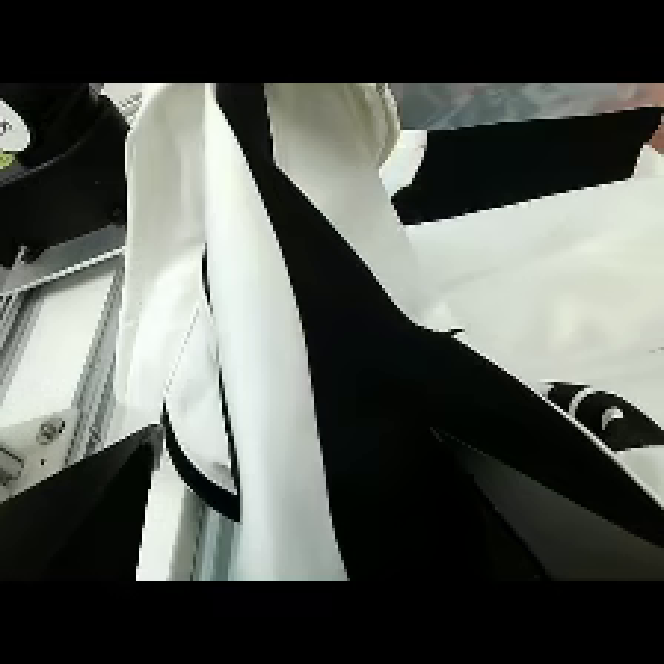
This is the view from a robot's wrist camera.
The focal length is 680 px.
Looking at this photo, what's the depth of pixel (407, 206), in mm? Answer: 443 millimetres
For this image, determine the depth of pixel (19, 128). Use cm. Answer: 53.2 centimetres
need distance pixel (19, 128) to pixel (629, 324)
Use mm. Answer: 459 millimetres
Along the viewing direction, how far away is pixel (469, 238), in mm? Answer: 384 millimetres
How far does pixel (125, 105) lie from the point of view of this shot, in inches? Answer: 32.2 inches
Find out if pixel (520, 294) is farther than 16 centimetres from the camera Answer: Yes
